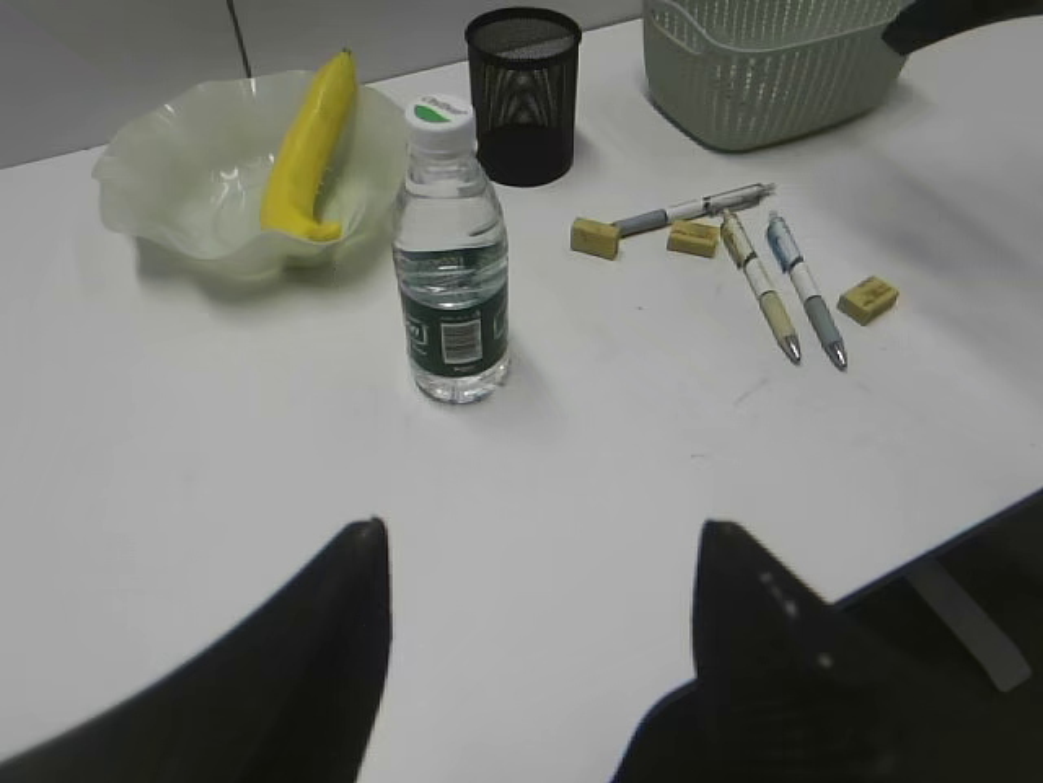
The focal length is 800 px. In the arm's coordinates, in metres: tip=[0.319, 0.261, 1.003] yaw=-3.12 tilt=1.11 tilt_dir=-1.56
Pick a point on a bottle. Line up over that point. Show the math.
Bottle: at (453, 269)
Spot straight below the gripper: below the picture
Offset right in the picture: about -0.035 m
Offset up in the picture: about 0.237 m
Picture right, in the arm's axes = (cos(yaw), sin(yaw)) = (cos(-3.12), sin(-3.12)) = (-1.000, -0.022)
Picture up, in the arm's axes = (-sin(yaw), cos(yaw)) = (0.022, -1.000)
Move = offset right * picture right + offset up * picture up = -0.035 * (-1.000, -0.022) + 0.237 * (0.022, -1.000) = (0.040, -0.236) m
New position = tip + move = (0.319, 0.261) + (0.040, -0.236) = (0.359, 0.025) m
Length of the move = sqrt(0.040^2 + (-0.236)^2) = 0.239 m
Lined up to begin with (within 0.02 m)? 0.239 >= 0.02, so no
